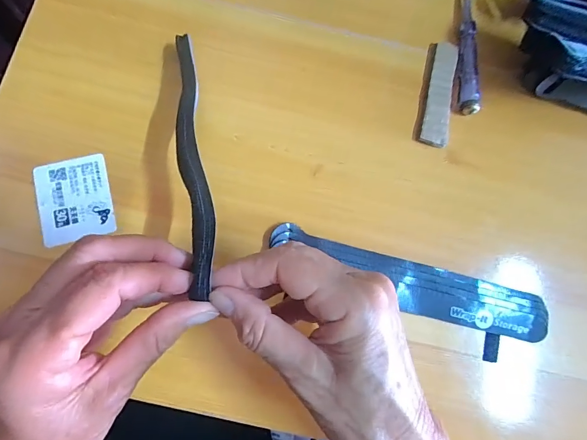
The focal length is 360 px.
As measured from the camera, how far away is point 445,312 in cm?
25.2

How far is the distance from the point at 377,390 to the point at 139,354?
107mm

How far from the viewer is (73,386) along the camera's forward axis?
0.146m

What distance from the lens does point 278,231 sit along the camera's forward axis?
10.04 inches

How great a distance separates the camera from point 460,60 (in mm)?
283

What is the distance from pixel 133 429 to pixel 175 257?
29.0 centimetres

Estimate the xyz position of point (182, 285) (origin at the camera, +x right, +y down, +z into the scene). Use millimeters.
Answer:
(-55, 32, 177)

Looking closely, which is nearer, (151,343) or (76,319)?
(76,319)

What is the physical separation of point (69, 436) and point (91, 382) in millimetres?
22

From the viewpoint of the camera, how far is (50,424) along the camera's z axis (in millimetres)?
142

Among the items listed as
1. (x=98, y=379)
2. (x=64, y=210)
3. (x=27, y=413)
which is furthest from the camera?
(x=64, y=210)

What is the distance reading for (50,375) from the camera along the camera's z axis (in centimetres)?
13.6

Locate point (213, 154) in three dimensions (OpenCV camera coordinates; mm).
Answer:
(-60, -49, 269)

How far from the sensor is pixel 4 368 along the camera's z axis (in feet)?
0.425

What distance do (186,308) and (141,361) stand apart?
0.099 feet

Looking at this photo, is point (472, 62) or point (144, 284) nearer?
point (144, 284)

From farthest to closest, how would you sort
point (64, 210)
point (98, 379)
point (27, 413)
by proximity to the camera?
point (64, 210)
point (98, 379)
point (27, 413)

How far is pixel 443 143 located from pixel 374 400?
0.196m

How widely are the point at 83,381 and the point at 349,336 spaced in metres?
0.113

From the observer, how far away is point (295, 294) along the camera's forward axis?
164mm

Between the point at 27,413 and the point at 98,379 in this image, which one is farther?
the point at 98,379

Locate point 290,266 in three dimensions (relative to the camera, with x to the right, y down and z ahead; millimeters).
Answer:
(-2, 21, 165)

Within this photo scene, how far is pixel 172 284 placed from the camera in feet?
0.568
